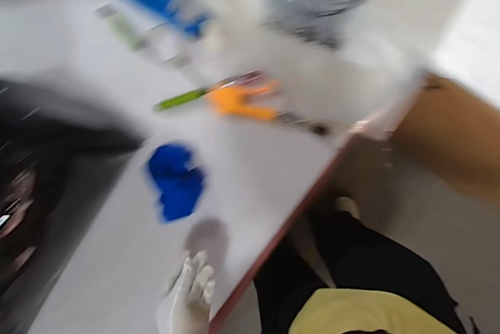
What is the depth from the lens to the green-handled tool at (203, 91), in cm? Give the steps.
Edge pixels: (154, 107), (262, 73)
Physical size across the view ≈ 23.3 cm
Apparent size = √((262 − 154)² + (107 − 73)²) = 113 px
Focal length ≈ 310 px
Distance from the camera = focal length × physical size / apparent size = 310 × 23.3 / 113 = 63.9 cm
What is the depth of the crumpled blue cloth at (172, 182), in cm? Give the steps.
Edge pixels: (166, 143), (189, 215)
Physical size across the view ≈ 14.7 cm
Apparent size = √((189 − 166)² + (215 − 143)²) = 76 px
Distance from the camera = focal length × physical size / apparent size = 310 × 14.7 / 76 = 60.0 cm
